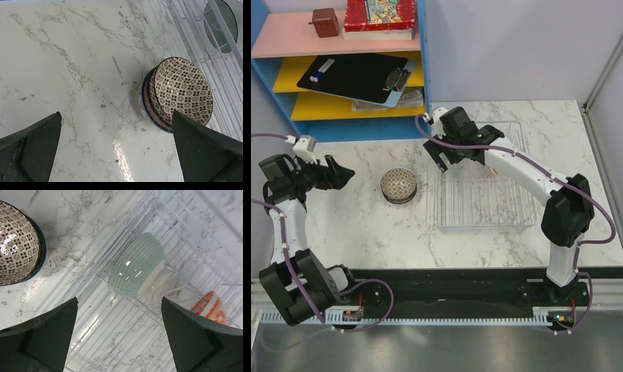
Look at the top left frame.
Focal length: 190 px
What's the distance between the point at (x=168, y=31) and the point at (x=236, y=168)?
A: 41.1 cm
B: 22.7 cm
A
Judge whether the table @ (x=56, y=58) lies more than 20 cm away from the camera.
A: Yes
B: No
A
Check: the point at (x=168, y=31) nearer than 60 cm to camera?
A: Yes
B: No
A
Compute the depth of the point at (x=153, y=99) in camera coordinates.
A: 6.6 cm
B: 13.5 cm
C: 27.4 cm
C
